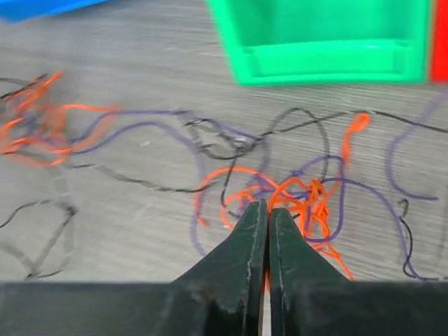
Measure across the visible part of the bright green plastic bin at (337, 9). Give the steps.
True size ≈ 11.9 cm
Endpoints: (212, 9), (430, 9)
Size in pixels = 430 − 212 = 218 px
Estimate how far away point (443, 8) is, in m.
0.21
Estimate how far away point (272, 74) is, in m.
0.27
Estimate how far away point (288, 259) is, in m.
0.09
